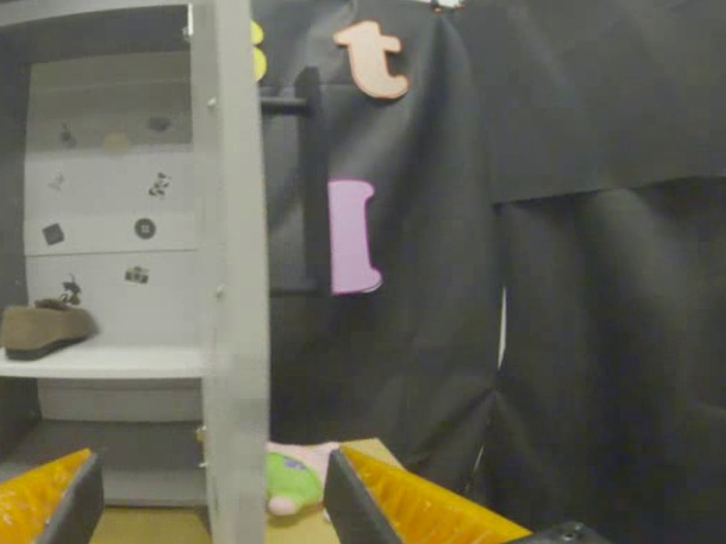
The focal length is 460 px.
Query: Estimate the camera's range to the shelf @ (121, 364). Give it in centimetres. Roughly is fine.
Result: 51 cm
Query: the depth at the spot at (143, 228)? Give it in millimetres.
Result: 733 mm
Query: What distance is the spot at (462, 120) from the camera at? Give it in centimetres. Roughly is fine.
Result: 122 cm
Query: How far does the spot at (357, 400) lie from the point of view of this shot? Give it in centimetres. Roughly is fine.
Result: 115 cm
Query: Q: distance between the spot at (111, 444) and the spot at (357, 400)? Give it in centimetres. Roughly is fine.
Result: 68 cm
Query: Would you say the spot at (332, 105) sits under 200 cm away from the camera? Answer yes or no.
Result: yes
